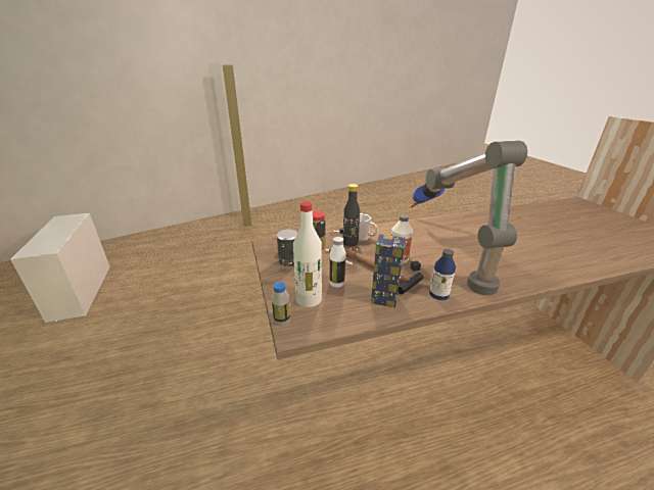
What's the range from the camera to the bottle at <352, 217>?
~1.18m.
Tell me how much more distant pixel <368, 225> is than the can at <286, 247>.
~0.19m.
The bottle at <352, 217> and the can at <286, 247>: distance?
~0.27m.
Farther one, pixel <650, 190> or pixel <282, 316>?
Pixel <650, 190>.
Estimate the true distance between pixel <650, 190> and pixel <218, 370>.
~2.15m.
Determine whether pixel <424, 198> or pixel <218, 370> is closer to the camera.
Pixel <424, 198>.
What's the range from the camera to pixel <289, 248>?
~1.08m.
